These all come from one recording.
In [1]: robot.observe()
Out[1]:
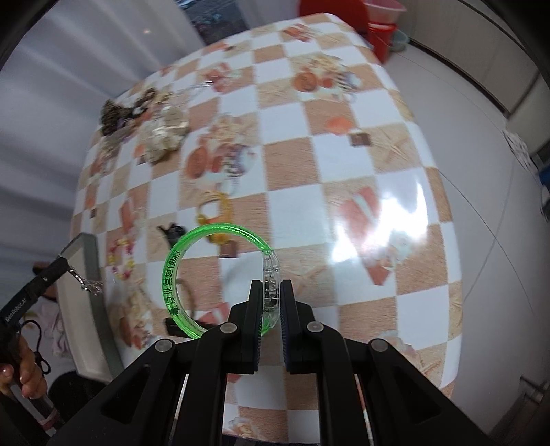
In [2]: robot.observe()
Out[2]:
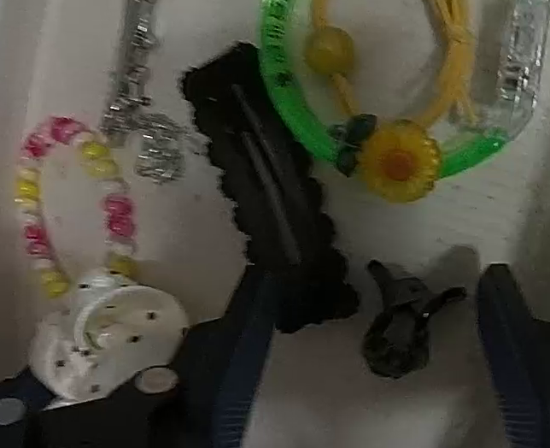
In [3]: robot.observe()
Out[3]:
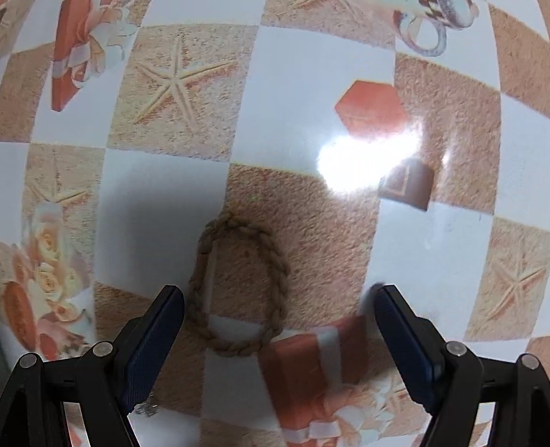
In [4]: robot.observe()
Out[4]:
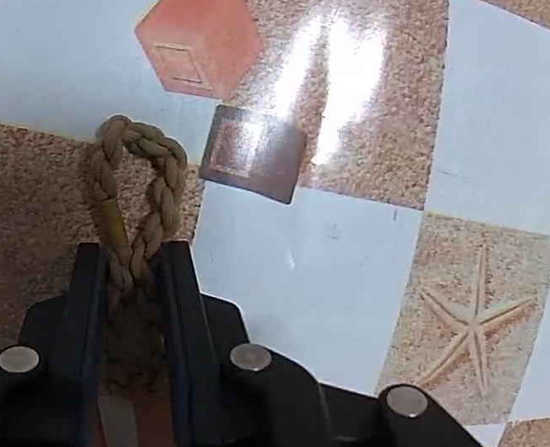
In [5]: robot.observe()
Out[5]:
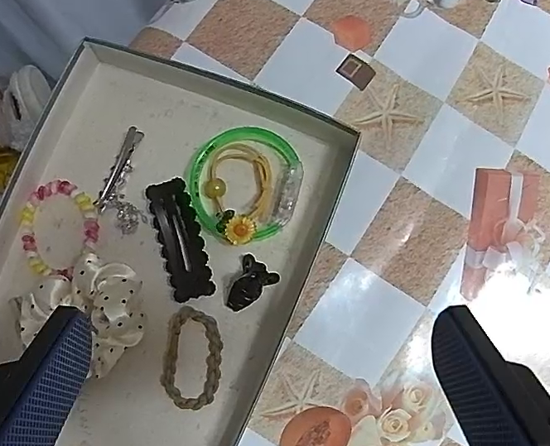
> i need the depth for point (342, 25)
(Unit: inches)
14.4 inches
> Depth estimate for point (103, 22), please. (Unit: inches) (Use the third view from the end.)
4.4 inches
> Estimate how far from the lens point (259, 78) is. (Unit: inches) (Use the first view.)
11.0 inches
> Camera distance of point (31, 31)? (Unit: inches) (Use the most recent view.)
26.6 inches
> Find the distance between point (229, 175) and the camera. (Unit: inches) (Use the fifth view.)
13.6 inches
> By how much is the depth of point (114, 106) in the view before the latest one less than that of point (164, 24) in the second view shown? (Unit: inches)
1.6 inches
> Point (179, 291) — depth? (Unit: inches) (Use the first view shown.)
9.8 inches
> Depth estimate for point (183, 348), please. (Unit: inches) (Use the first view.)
2.6 inches
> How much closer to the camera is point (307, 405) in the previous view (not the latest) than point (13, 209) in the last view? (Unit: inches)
10.1 inches
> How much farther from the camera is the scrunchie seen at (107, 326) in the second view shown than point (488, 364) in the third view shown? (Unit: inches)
3.8 inches
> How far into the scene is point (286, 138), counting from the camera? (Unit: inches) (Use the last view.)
13.8 inches
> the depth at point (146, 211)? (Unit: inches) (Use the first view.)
11.4 inches
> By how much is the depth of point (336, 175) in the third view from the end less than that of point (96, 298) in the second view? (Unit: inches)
1.6 inches
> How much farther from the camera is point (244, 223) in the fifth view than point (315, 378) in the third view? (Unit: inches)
7.7 inches
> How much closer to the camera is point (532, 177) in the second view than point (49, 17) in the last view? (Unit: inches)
19.9 inches
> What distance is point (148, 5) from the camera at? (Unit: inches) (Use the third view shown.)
4.4 inches
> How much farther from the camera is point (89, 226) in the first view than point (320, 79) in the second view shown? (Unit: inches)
7.9 inches
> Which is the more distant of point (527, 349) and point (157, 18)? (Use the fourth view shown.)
point (527, 349)
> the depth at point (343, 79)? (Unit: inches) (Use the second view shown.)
5.2 inches
